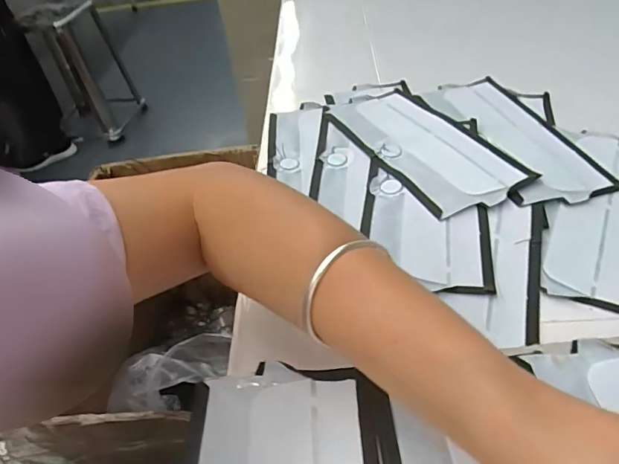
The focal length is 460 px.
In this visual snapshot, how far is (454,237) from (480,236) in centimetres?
2.1

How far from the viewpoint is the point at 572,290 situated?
344 millimetres

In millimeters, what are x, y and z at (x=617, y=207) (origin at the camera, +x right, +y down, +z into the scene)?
(268, -22, 402)

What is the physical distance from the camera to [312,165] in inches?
19.22

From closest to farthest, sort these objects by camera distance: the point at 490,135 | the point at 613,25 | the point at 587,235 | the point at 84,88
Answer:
the point at 587,235 → the point at 490,135 → the point at 613,25 → the point at 84,88

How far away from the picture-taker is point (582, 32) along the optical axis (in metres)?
1.409

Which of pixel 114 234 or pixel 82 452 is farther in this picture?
pixel 82 452

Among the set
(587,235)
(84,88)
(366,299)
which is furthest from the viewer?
(84,88)

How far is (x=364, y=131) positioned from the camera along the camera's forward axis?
51.3cm

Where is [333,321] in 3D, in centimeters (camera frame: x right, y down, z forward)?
(1.2, 4.6, 23.5)

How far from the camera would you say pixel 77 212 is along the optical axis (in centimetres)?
23.7

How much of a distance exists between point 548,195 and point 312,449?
0.303 metres

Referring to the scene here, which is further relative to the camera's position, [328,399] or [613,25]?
[613,25]

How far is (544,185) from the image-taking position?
41.8 centimetres

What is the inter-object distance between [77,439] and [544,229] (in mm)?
425

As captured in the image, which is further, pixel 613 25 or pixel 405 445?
pixel 613 25

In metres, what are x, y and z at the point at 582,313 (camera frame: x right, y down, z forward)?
(0.197, 0.059, 0.334)

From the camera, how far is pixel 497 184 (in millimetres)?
415

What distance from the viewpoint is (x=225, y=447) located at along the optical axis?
26.1 cm

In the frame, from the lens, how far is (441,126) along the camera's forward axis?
19.11 inches

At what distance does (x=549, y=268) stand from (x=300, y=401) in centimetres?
22.0

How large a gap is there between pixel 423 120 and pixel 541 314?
246 mm

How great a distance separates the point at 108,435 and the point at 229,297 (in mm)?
385
